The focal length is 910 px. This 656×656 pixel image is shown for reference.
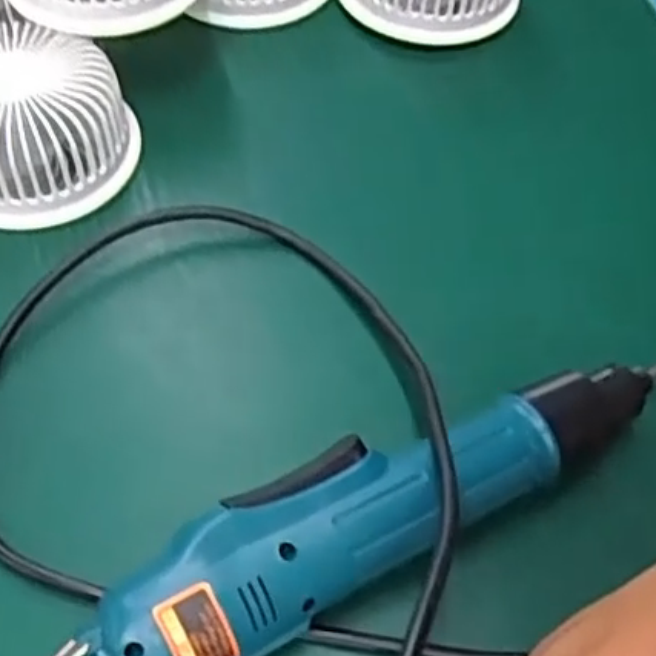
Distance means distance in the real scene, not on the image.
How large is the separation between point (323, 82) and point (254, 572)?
27.0cm

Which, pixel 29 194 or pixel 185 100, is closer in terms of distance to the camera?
pixel 29 194

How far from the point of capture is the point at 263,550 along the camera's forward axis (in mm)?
262

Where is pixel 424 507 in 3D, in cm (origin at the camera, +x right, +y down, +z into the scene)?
(3.0, 5.5, 27.8)

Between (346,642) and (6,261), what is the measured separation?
20.8 cm

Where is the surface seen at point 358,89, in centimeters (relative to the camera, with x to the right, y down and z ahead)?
(1.4, -11.4, 45.4)

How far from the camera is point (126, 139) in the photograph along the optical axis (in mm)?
395

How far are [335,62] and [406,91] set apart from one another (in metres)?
0.037

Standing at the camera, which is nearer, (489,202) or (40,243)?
(40,243)

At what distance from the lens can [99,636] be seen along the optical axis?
249 mm

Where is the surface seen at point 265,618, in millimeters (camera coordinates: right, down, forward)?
(-18, 85, 260)

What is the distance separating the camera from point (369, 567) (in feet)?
0.895

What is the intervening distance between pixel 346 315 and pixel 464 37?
0.539 ft

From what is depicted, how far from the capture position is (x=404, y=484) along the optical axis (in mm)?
281

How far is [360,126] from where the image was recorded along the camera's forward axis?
1.502ft

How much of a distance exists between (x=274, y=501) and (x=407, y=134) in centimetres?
24.7

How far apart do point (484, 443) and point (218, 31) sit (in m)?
0.258

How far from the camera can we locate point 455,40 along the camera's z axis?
0.450m

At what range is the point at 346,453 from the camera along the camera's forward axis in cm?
28.3

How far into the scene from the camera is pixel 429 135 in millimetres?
463

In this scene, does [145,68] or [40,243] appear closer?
[40,243]
